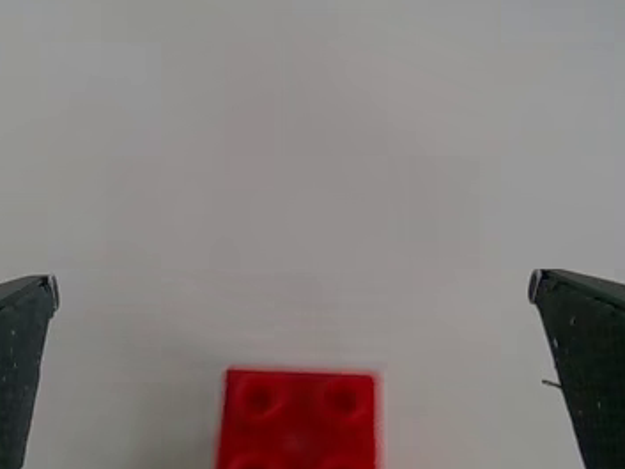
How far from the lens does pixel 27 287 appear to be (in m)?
0.093

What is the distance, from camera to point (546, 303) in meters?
0.103

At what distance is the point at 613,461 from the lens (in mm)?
85

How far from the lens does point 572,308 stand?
95mm

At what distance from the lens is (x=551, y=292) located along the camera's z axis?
10.1 centimetres

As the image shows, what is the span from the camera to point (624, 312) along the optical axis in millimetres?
83

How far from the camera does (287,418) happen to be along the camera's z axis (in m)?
0.132

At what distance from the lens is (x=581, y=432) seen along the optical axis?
0.093 m

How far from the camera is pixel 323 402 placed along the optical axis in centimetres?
13.2
